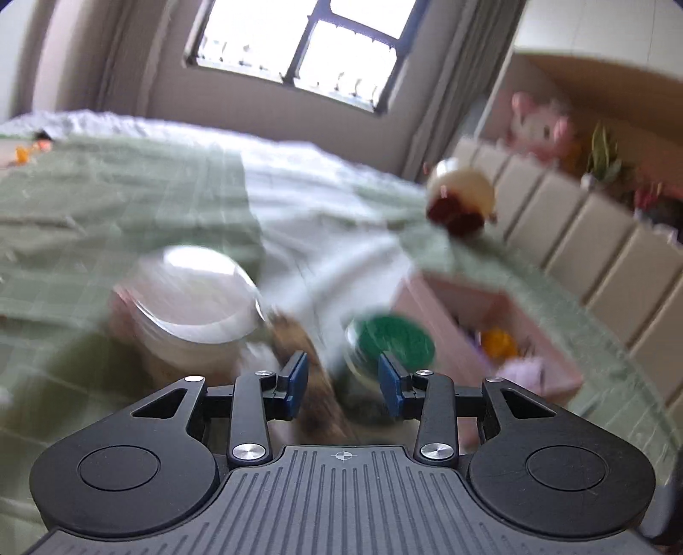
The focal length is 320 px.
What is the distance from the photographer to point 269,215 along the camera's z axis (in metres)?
0.47

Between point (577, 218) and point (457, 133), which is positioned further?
point (457, 133)

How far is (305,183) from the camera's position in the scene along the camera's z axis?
745 mm

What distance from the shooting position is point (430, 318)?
0.32m

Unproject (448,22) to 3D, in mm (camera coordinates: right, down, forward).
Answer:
(706, -1765, 1542)

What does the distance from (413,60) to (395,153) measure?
0.69 m

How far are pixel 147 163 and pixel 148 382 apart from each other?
538 mm

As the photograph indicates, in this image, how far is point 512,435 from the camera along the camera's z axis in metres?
0.06

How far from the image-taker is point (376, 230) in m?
0.63

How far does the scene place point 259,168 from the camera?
73.2cm

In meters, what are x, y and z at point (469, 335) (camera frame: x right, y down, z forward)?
(0.175, 0.074, 0.417)

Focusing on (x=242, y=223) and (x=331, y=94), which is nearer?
(x=242, y=223)

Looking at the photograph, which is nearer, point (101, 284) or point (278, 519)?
point (278, 519)

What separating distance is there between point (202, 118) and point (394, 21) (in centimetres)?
141.8

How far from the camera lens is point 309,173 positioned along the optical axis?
0.83 meters

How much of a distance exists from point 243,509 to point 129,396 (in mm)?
198

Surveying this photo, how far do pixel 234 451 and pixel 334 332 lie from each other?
0.887 ft

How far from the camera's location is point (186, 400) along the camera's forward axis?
0.251ft

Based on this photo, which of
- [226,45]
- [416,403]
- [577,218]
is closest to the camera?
[416,403]

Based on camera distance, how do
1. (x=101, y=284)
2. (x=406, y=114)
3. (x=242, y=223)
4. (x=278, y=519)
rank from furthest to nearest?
(x=406, y=114)
(x=242, y=223)
(x=101, y=284)
(x=278, y=519)

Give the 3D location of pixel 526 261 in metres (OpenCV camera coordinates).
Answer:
(0.551, -0.061, 0.854)

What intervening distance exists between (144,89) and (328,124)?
1208 millimetres

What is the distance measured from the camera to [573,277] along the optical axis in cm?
70.8
